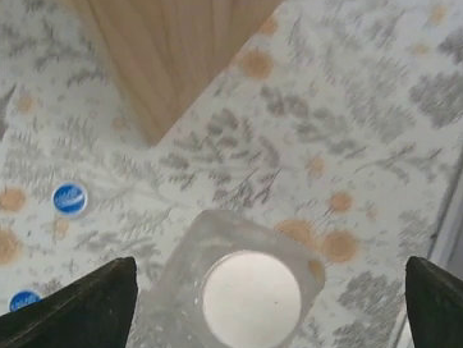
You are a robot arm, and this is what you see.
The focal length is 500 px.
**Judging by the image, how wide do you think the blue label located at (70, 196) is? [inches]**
Probably around 1.0 in.

